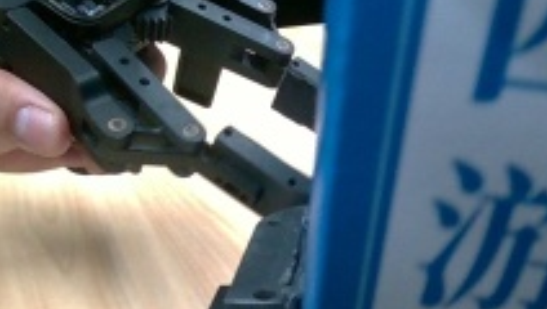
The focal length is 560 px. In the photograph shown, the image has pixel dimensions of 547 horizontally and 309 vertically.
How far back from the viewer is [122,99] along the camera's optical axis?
195mm

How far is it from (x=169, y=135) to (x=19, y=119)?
0.178 ft

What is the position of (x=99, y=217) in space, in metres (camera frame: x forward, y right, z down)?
(0.331, -0.097, 0.037)

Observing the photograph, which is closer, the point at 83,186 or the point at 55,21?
the point at 55,21

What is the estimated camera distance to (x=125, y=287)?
28.2 cm

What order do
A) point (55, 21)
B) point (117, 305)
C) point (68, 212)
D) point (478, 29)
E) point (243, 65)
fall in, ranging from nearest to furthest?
point (478, 29), point (55, 21), point (243, 65), point (117, 305), point (68, 212)

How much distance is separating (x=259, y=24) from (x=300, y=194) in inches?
3.93

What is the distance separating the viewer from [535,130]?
0.131 ft

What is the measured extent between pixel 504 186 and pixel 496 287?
0.033 feet

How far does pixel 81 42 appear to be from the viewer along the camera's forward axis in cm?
20.3

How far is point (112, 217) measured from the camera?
331 mm

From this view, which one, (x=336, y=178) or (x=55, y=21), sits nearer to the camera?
(x=336, y=178)

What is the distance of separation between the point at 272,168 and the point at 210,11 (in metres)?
0.08

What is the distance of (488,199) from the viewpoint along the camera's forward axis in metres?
0.04

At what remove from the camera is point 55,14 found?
0.20 meters

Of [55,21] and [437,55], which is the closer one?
[437,55]

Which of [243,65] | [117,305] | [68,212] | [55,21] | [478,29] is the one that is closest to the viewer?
[478,29]

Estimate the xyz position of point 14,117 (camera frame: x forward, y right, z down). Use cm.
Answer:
(20.3, -8.6, -1.2)

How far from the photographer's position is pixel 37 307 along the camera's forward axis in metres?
0.27

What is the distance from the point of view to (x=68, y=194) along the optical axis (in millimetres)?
351

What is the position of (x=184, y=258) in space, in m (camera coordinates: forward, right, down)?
(0.299, -0.046, 0.055)

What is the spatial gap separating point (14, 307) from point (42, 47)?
0.14 m
